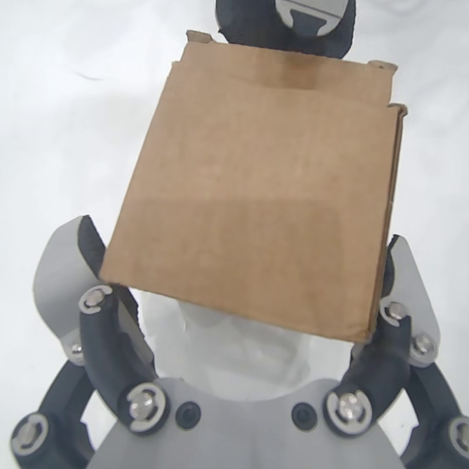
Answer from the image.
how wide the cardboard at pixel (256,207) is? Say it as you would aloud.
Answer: Eight centimetres.
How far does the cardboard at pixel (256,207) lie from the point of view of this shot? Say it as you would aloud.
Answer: Eight centimetres.
